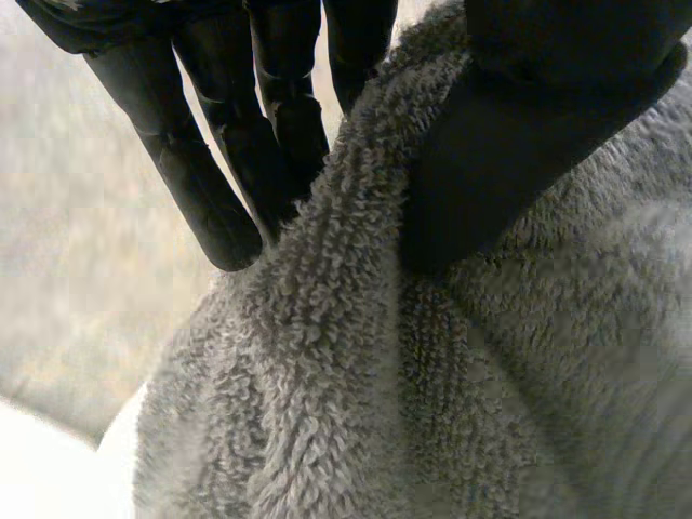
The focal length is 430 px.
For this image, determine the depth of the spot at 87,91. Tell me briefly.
The distance between the lens and the spot at 87,91 is 58.5 cm.

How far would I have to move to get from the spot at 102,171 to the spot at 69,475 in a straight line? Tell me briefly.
Measured point to point, the spot at 102,171 and the spot at 69,475 are 41.4 cm apart.

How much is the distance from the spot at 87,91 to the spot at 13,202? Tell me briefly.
Between the spot at 87,91 and the spot at 13,202, the distance is 18.3 cm.

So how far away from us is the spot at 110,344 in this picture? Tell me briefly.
The z-distance from the camera to the spot at 110,344 is 66.4 cm.

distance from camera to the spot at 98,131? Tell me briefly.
The camera sees the spot at 98,131 at a depth of 60.1 cm.

